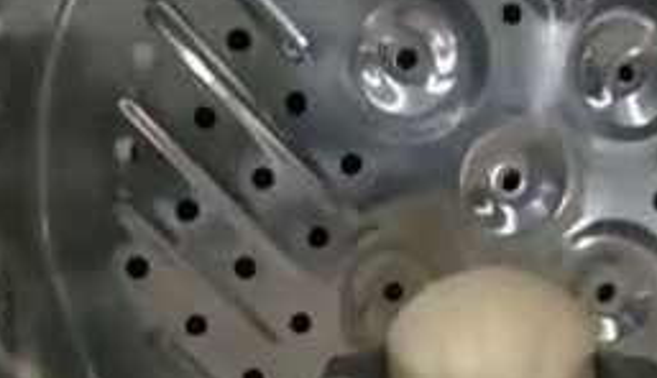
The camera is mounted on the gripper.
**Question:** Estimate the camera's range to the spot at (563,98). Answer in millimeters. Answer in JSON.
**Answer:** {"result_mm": 249}

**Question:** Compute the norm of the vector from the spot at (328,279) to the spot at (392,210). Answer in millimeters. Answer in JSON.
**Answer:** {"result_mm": 32}

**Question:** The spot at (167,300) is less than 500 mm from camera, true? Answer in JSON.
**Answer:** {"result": true}

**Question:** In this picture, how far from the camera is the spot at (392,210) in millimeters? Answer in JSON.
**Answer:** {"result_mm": 252}

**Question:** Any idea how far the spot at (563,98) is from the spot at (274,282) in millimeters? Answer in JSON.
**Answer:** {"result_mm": 105}

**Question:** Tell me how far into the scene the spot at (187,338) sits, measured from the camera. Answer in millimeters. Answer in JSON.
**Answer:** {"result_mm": 266}

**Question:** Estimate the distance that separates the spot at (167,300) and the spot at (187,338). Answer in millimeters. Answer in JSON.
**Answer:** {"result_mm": 21}

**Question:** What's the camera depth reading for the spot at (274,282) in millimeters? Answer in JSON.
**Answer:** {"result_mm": 261}

